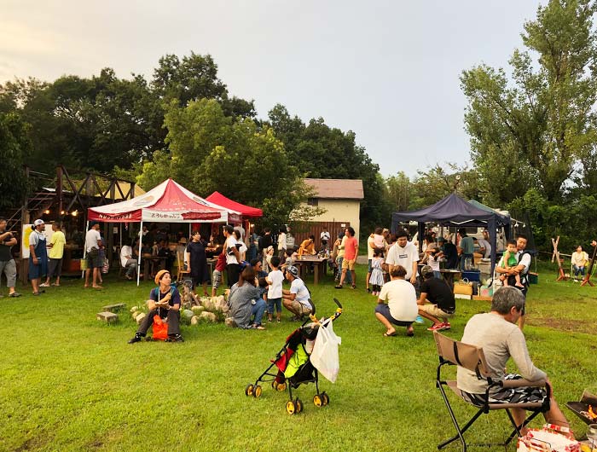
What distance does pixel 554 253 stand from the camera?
17.9m

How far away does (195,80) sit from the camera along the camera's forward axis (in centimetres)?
3378

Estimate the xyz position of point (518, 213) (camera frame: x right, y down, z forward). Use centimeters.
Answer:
(1117, -63, 2214)

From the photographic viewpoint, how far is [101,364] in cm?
530

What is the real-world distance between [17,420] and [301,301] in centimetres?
480

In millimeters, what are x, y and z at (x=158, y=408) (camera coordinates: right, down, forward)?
(-1308, 1697, 4059)

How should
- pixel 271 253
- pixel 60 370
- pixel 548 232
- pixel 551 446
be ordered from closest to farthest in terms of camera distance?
pixel 551 446, pixel 60 370, pixel 271 253, pixel 548 232

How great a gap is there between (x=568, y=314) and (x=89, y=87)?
36.7 metres

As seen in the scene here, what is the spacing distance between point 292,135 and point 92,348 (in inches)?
1471

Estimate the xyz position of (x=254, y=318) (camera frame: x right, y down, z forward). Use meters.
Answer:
(-0.76, 1.61, 7.55)

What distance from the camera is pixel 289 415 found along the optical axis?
13.0 ft

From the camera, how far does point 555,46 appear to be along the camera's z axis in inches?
964

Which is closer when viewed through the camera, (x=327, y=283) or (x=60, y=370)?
(x=60, y=370)

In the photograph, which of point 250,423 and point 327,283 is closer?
point 250,423

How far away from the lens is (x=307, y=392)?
4.55m

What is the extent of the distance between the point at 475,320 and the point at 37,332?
6504mm

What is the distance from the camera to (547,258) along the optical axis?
2250cm

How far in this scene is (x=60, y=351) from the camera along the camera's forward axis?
5.80 meters

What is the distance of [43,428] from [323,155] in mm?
37992

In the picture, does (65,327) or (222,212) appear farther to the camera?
(222,212)

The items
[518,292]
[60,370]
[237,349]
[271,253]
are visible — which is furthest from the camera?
[271,253]

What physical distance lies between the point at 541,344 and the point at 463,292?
4.78m

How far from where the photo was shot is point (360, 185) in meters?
34.5
